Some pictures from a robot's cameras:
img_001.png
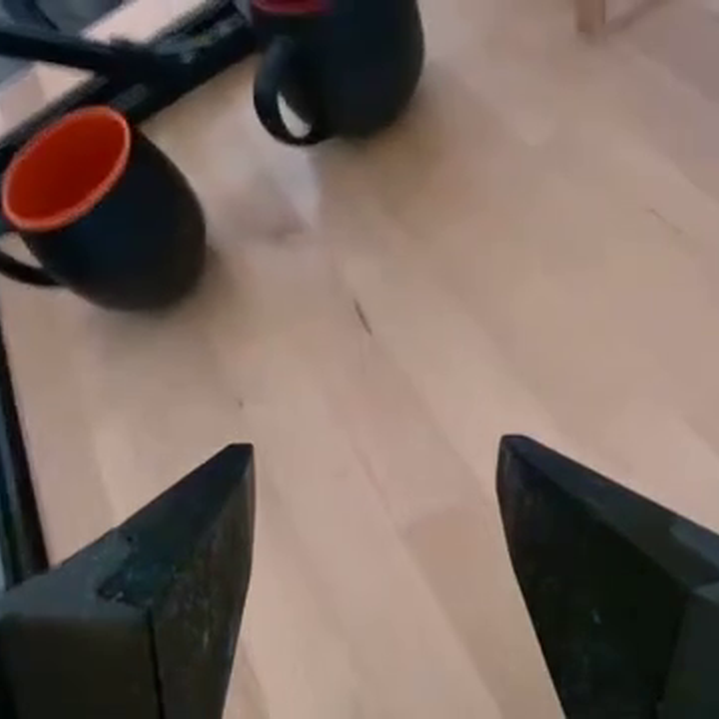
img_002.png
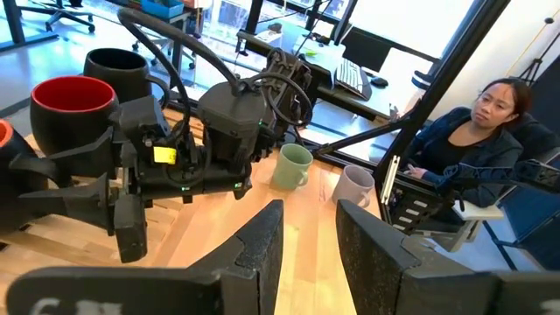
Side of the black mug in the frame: left.
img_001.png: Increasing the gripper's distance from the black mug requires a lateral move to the right.
